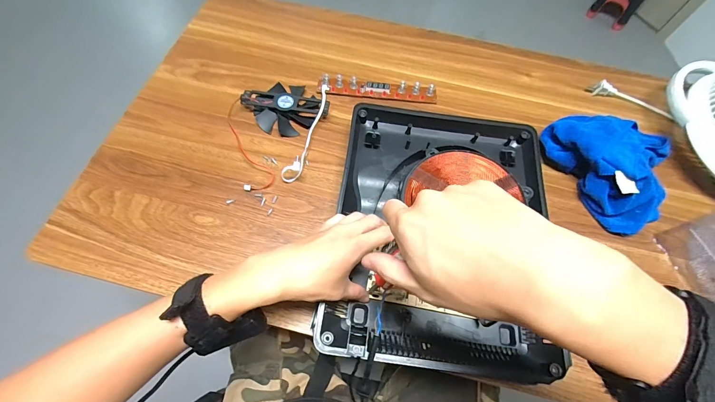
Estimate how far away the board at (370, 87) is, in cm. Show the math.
Endpoints: (319, 83), (436, 93)
Real size ~ 20.5 cm
Size in the image = sqrt((436 - 319)**2 + (93 - 83)**2) = 117 px
Focal length ~ 320 px
Distance from the camera = focal length * real size / size in the image = 320 * 20.5 / 117 = 56.1 cm
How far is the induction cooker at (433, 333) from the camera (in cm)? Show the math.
Endpoints: (444, 115), (446, 372)
Real size ~ 34.2 cm
Size in the image = sqrt((446 - 444)**2 + (372 - 115)**2) = 257 px
Distance from the camera = focal length * real size / size in the image = 320 * 34.2 / 257 = 42.6 cm
